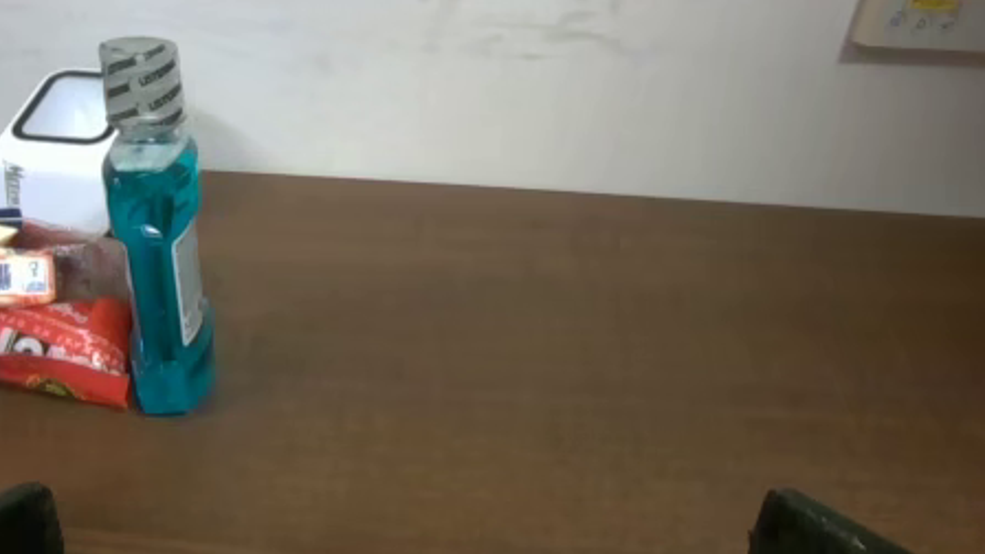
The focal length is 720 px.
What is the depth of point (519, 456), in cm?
34.6
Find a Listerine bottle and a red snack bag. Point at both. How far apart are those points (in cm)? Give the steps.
Listerine bottle: pixel (152, 161), depth ~ 30.0 cm
Red snack bag: pixel (49, 348), depth ~ 34.7 cm
Offset across the image ~ 10.8 cm
Depth offset = 34.7 - 30.0 = 4.7 cm
Distance = sqrt(offset across the image**2 + depth offset**2) = sqrt(10.8**2 + 4.7**2) = 11.8 cm
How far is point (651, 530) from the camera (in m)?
0.310
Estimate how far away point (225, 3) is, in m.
0.568
